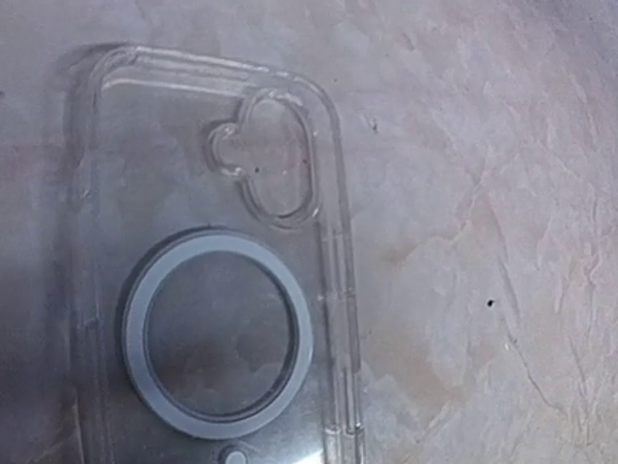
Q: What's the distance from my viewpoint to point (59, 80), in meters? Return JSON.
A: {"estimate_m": 0.12}
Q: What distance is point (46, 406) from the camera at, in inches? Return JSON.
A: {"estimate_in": 4}
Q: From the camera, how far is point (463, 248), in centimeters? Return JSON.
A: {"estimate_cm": 20}
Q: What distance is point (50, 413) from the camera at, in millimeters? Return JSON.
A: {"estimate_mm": 101}
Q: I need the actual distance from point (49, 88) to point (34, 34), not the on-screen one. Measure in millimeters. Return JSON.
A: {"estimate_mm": 18}
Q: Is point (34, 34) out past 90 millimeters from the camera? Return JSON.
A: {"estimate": true}
